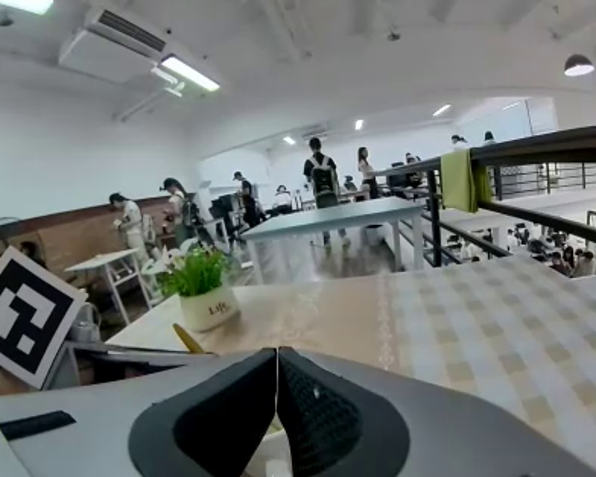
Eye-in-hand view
Say the depth of pixel x=204, y=274. Answer in cm. Round it.

43

Can you tell how much farther the camera is from pixel x=295, y=357 than from pixel x=142, y=386 (cm)? Round it.

3

Distance of pixel x=338, y=379 from camera < 13 cm?

yes

